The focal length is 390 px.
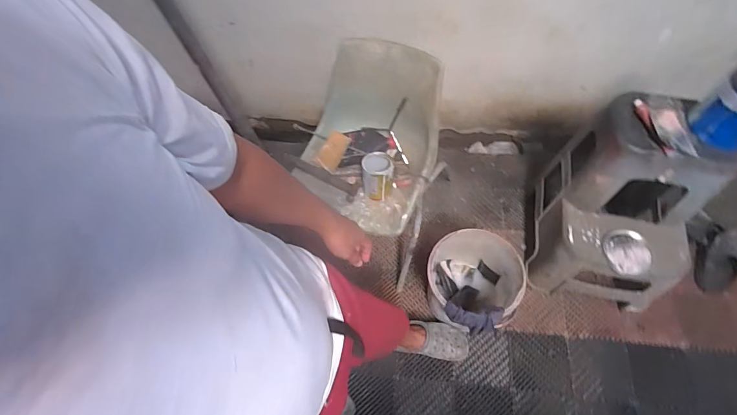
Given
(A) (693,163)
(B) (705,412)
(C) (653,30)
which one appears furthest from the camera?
(C) (653,30)

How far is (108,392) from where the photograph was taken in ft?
0.702

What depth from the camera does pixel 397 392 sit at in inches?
53.52

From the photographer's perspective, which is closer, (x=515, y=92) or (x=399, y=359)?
(x=399, y=359)

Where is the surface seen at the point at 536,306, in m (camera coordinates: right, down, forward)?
(0.625, 0.370, 1.443)

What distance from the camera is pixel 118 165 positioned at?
0.221m

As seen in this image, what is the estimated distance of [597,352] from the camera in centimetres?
137.7

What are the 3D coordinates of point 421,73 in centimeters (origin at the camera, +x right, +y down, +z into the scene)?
(17.0, -42.6, 123.2)

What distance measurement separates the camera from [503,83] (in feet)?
5.567

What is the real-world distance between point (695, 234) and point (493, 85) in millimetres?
980

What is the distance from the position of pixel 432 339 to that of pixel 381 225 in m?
0.426

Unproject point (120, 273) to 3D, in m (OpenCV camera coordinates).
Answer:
(-0.137, 0.037, 0.214)

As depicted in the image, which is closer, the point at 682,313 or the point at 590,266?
the point at 590,266

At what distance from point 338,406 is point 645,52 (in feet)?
5.367

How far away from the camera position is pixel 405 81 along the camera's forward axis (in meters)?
1.279

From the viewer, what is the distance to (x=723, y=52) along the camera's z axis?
4.598ft

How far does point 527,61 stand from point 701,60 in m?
0.605

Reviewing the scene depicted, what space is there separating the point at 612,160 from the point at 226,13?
1406mm

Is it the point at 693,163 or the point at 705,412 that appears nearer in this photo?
the point at 693,163

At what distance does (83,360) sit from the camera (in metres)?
0.200

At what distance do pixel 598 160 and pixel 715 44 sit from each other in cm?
73.3

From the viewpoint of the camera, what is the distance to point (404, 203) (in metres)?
1.302

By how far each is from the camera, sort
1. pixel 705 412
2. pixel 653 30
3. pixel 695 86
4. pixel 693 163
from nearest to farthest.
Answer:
pixel 693 163, pixel 705 412, pixel 653 30, pixel 695 86
